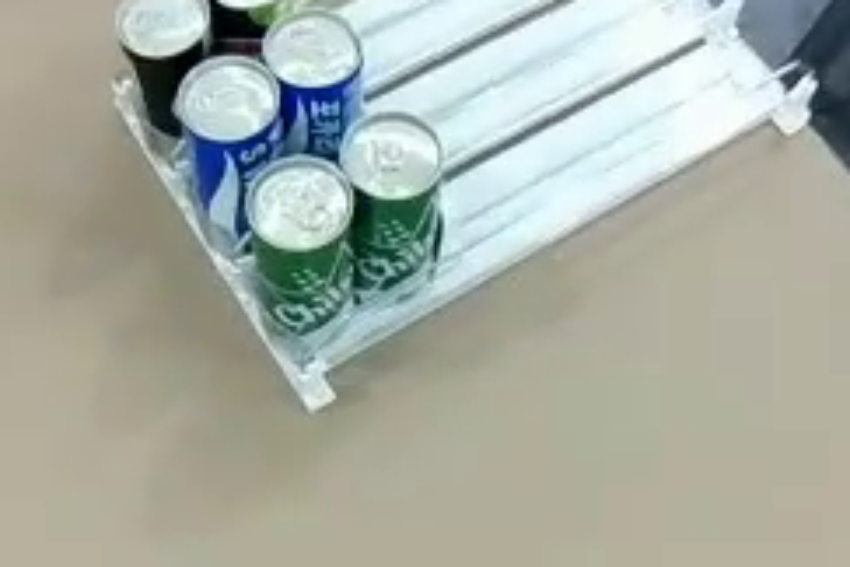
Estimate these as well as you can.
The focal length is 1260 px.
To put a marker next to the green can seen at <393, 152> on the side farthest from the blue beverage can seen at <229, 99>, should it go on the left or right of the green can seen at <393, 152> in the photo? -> Right.
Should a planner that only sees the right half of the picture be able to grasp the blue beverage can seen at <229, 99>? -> No.
